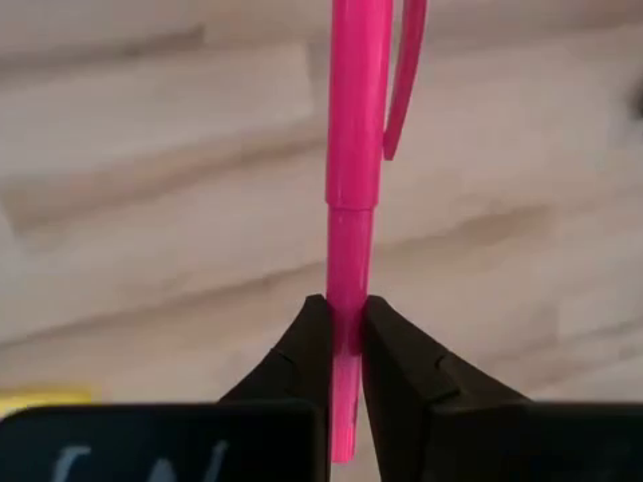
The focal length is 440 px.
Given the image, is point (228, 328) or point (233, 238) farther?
point (228, 328)

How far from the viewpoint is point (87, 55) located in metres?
0.21

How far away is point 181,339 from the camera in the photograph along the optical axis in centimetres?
28.8

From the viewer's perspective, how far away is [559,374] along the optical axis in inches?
16.05

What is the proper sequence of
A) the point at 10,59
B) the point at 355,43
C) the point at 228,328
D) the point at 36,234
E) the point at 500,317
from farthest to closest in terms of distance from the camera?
the point at 500,317, the point at 228,328, the point at 36,234, the point at 10,59, the point at 355,43

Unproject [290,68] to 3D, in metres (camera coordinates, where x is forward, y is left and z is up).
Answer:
(0.237, 0.017, 0.094)

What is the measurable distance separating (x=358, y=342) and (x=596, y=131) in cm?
29.5

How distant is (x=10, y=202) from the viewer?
22.5 centimetres

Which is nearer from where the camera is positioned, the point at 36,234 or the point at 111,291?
the point at 36,234

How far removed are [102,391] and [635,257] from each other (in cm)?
43.1

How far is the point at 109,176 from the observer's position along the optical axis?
23.4cm

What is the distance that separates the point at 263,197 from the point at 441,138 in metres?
0.12

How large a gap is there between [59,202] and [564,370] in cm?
43.4

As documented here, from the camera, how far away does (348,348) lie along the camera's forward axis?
0.10 m

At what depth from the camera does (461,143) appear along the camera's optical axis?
28.3cm

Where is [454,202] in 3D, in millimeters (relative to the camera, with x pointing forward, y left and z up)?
(300, -91, 26)

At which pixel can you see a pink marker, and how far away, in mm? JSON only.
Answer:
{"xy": [356, 133], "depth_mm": 85}

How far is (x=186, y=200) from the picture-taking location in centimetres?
25.1
